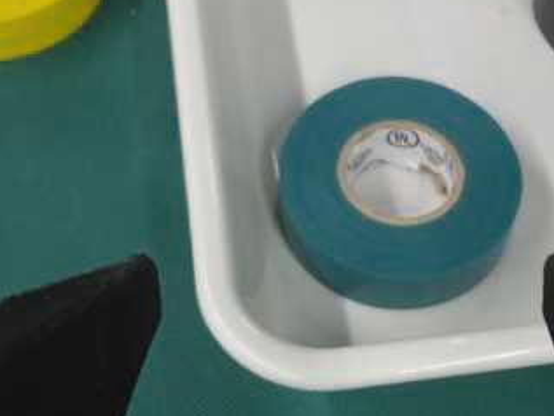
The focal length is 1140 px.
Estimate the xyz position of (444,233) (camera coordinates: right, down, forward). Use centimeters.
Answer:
(4.7, 0.7, 31.8)

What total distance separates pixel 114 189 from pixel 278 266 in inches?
2.29

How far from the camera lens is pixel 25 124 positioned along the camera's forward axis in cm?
36.5

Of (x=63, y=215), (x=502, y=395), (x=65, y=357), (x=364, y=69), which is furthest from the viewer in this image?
(x=364, y=69)

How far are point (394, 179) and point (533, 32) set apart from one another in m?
0.082

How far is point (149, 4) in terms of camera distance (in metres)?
0.394

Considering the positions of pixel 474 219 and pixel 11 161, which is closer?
pixel 474 219

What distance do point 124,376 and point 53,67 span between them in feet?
0.817

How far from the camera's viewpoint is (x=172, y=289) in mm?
332

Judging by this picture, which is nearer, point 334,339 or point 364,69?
point 334,339

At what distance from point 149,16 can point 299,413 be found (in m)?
0.154

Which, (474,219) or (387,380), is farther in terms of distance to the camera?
(474,219)

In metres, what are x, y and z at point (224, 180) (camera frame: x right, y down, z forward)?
(-0.014, -0.007, 0.304)

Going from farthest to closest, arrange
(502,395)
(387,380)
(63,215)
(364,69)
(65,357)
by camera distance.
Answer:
(364,69)
(63,215)
(502,395)
(387,380)
(65,357)

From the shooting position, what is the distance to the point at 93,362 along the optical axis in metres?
0.133

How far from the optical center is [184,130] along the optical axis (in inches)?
12.29

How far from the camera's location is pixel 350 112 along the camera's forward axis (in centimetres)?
34.2

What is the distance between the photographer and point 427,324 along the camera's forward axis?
324 mm

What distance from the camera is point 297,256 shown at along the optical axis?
1.086 ft

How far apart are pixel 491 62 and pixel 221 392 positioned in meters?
0.148

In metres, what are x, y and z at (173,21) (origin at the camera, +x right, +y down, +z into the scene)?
(-0.030, -0.054, 0.334)

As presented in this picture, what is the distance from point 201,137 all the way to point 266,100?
0.207 ft

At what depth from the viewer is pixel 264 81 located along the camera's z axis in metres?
0.372
